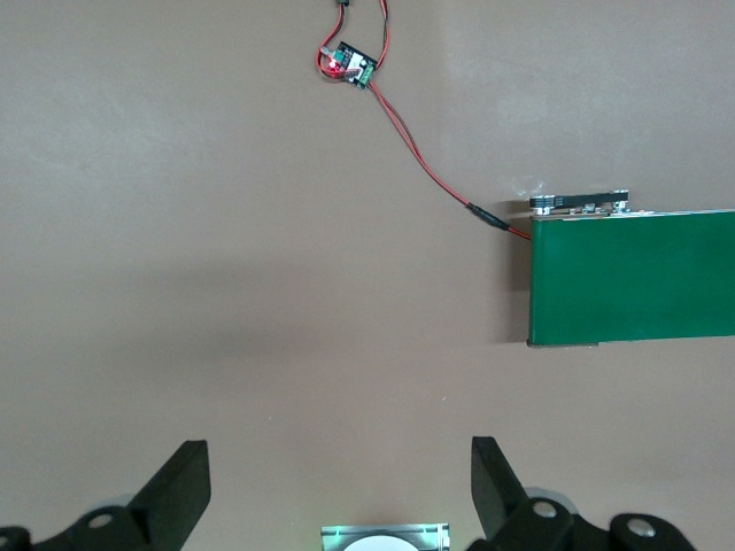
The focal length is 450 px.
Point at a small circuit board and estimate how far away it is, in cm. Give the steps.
Position in the image: (358, 68)
Endpoints: (332, 52), (370, 76)
Size in the image = sqrt((370 - 332)**2 + (76 - 52)**2) = 45 px
Real size ~ 5.1 cm
Distance = focal length * real size / size in the image = 450 * 5.1 / 45 = 51.0 cm
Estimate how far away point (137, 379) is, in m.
0.625
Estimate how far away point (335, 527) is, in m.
0.681
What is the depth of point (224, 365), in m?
0.618
